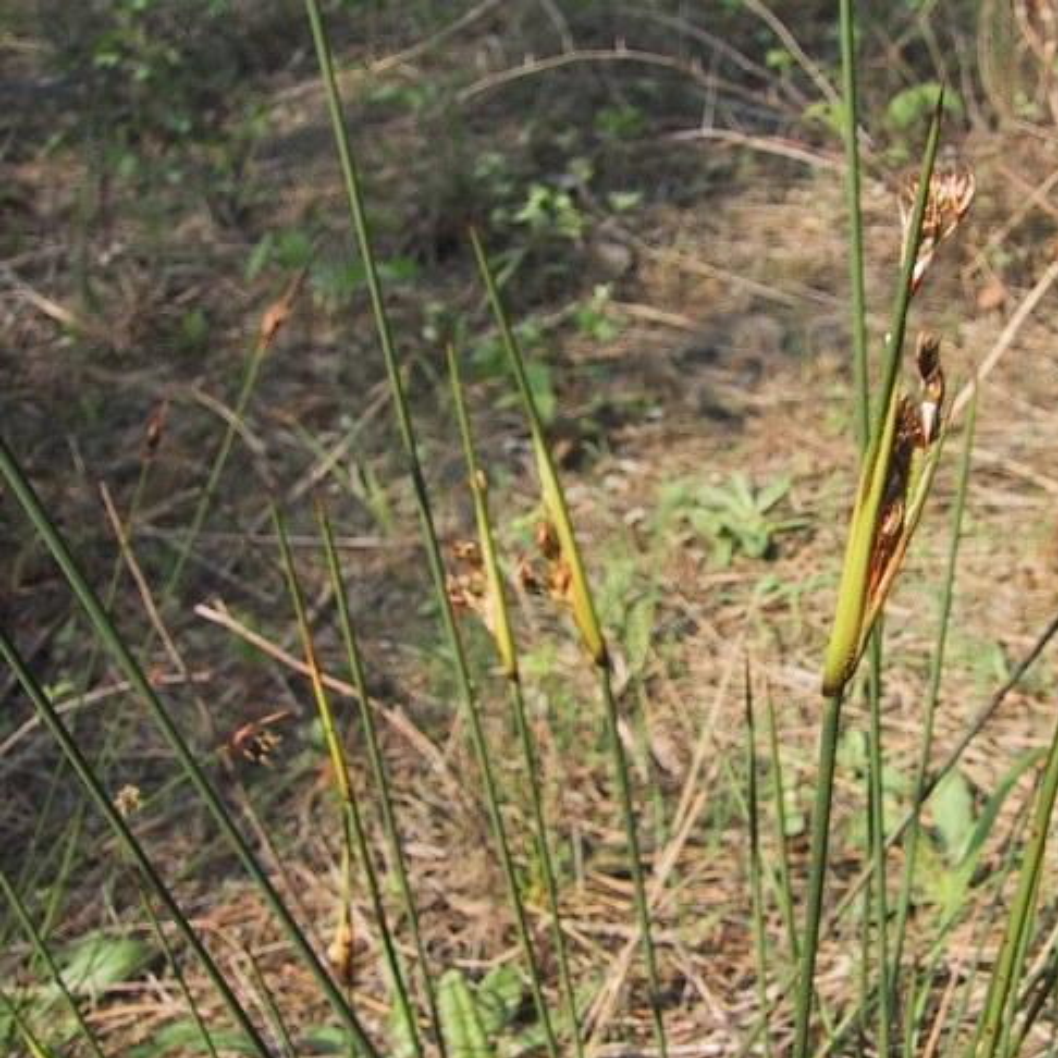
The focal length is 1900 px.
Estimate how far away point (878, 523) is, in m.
0.294
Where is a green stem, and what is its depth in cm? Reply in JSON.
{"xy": [638, 889], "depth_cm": 44.5}
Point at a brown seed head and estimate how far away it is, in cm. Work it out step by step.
Pixel: (937, 216)
Endpoints: (911, 288), (958, 170)
Size in pixels = sqrt((958 - 911)^2 + (288 - 170)^2) = 127 px
Real size ≈ 2.1 cm
Distance = focal length * real size / size in pixels = 1900 * 2.1 / 127 = 31.4 cm
